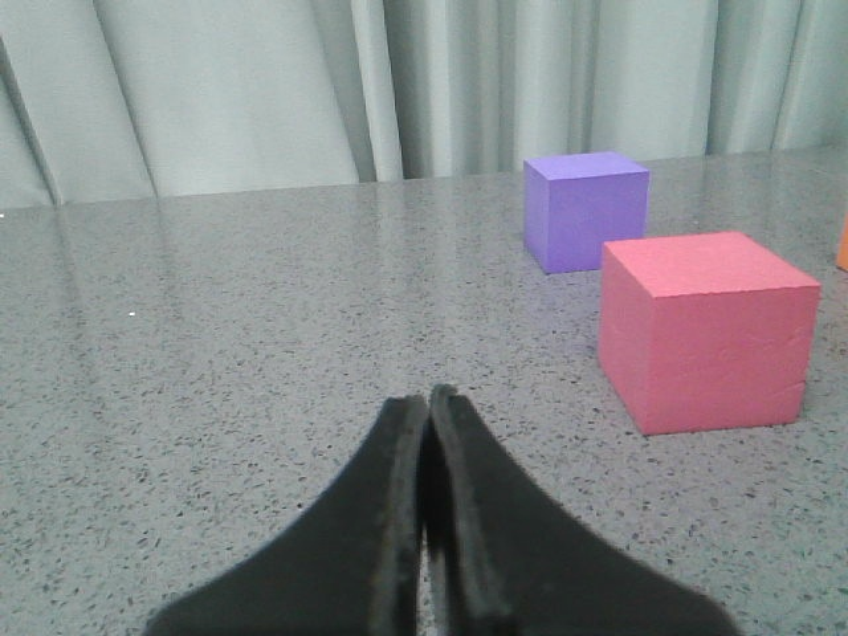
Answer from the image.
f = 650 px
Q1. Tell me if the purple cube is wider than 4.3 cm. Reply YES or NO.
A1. YES

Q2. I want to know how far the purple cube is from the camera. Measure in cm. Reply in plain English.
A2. From where the picture was taken, the purple cube is about 38.4 cm away.

